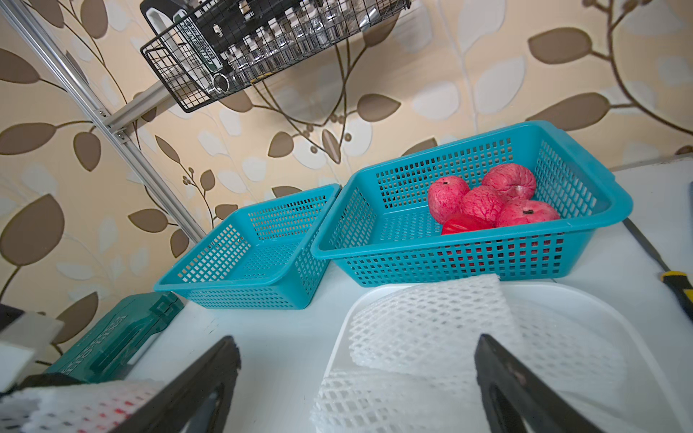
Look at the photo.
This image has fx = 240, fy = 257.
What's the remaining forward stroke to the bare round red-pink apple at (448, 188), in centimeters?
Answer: roughly 31.0 centimeters
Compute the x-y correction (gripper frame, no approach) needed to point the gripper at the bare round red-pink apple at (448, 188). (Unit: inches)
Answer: 6.1 inches to the right; 2.2 inches down
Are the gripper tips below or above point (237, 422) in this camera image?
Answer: above
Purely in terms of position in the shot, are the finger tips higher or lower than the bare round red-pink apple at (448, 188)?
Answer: lower
